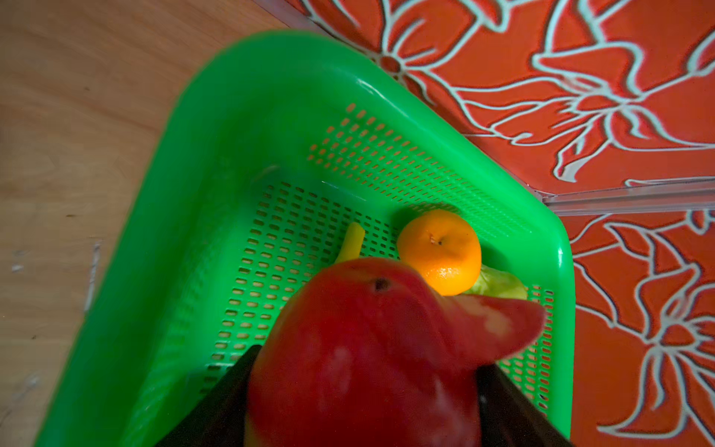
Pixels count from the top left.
1. The orange, relative to the gripper: left side or right side?
(a) left (b) right
b
2. Work out how far the orange is from the camera's viewpoint.
(a) 14 cm (b) 24 cm
b
